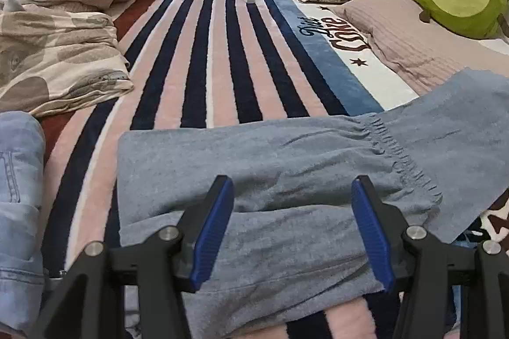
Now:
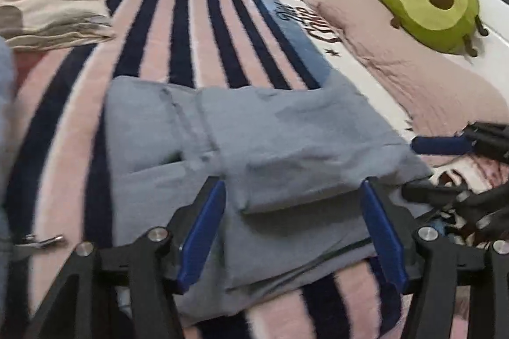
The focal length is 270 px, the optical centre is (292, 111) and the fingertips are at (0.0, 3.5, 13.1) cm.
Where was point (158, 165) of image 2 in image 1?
[163, 214]
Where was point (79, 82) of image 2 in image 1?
[101, 139]
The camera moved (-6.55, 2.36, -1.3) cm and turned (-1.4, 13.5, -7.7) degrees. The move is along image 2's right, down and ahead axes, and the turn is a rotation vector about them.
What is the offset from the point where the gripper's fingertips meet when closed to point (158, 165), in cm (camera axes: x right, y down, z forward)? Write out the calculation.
In image 1: (163, 214)
Lens distortion: too large to triangulate
Depth ~ 14.8 cm
Right of the camera ~ -8.2 cm
Down from the camera ~ 3.4 cm
From the fingertips = (right, down, depth) - fingertips = (-8.2, 3.4, 14.8) - (0.0, 3.5, 13.1) = (-8.2, -0.1, 1.7) cm
Is that point where the fingertips would close? no
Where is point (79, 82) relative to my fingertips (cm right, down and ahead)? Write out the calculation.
In image 1: (101, 139)
Lens distortion: large, but it mostly cancels out here
Corrected for the turn = (101, 139) rotated by (1.4, -13.5, 7.7) degrees = (-18, 101)
Parallax in x = -18 - 79 = -97 px
Pixels from centre = -18 - 292 = -310 px
Depth = (focal length * move right - pixels from centre * move ahead) / parallax = (270 * (-6.55) - (-310) * (-1.3)) / (-97) = (-1768.5 - 403) / (-97) = -2171.5 / (-97) = 22.4 cm
Right of the camera ~ -23.1 cm
Down from the camera ~ -3.1 cm
From the fingertips = (right, down, depth) - fingertips = (-23.1, -3.1, 22.4) - (0.0, 3.5, 13.1) = (-23.1, -6.6, 9.3) cm
Is that point where the fingertips would close? no
